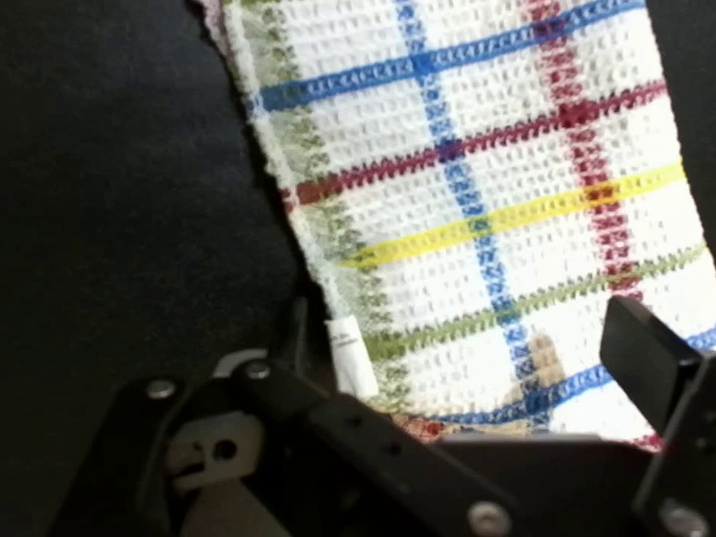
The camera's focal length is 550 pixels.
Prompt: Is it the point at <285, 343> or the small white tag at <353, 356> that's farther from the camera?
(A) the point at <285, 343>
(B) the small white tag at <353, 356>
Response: B

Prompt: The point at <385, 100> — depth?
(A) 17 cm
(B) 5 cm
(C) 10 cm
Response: A

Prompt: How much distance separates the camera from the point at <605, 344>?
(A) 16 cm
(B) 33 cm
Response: A

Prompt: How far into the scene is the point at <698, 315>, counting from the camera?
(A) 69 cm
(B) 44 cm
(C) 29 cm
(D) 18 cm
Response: D

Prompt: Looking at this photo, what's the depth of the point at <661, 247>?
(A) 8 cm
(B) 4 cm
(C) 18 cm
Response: C

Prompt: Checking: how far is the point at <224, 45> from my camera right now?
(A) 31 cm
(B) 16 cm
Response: B

